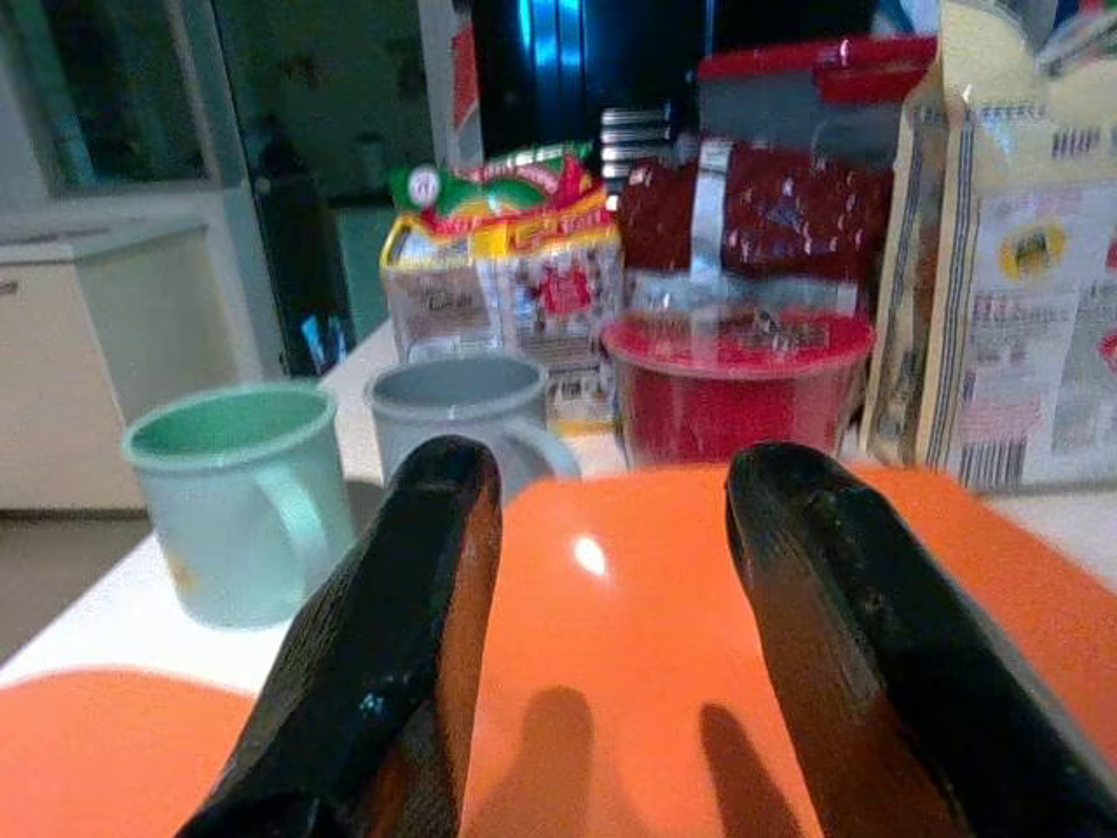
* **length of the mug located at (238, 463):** 4 inches
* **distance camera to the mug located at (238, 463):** 10 inches
